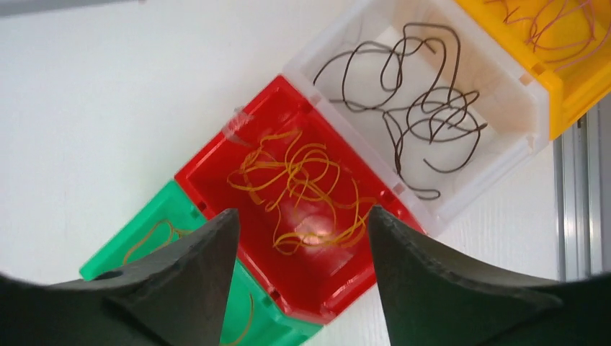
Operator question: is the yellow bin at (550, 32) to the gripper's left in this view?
No.
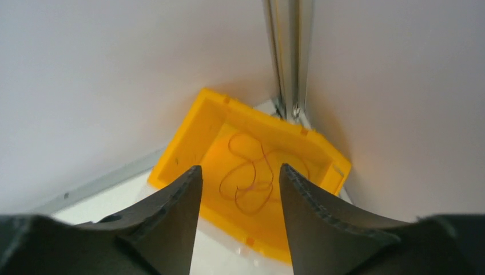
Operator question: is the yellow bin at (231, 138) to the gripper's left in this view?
Yes.
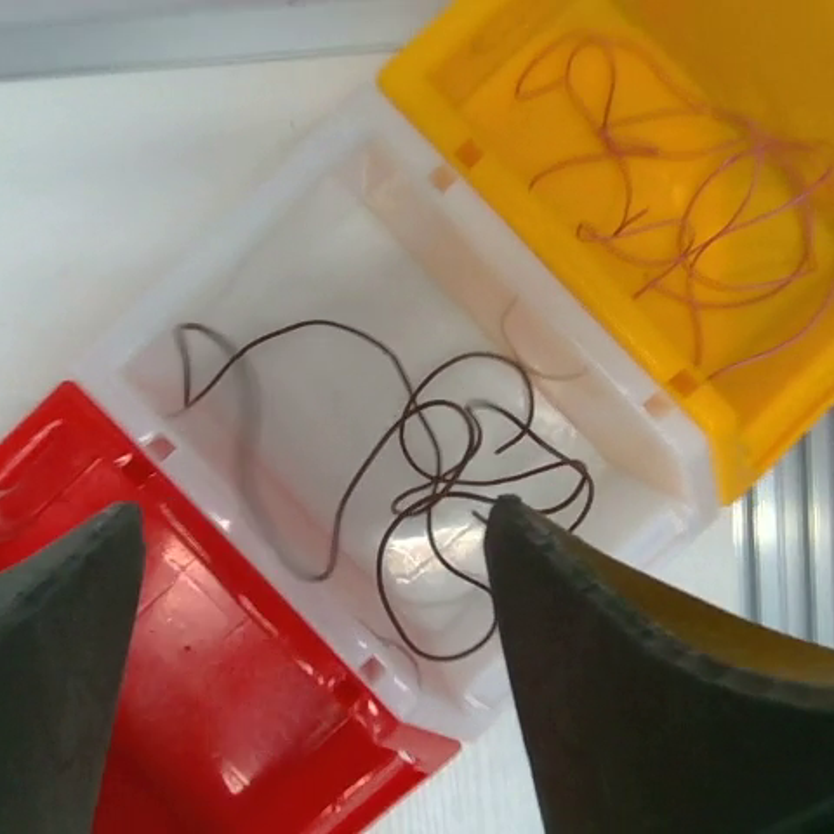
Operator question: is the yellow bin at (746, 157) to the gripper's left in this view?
No.
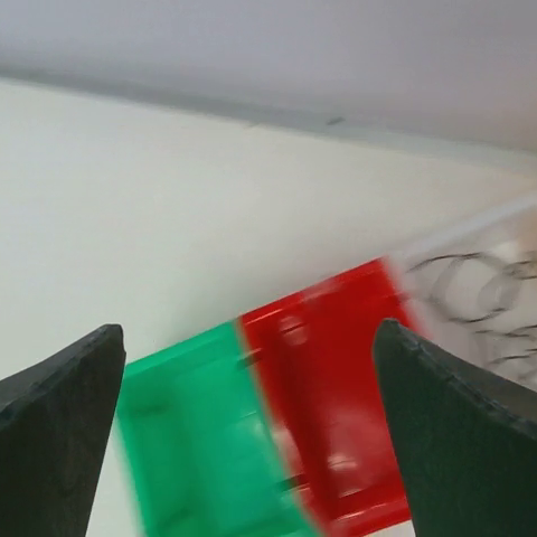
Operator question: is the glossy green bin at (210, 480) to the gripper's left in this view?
Yes.
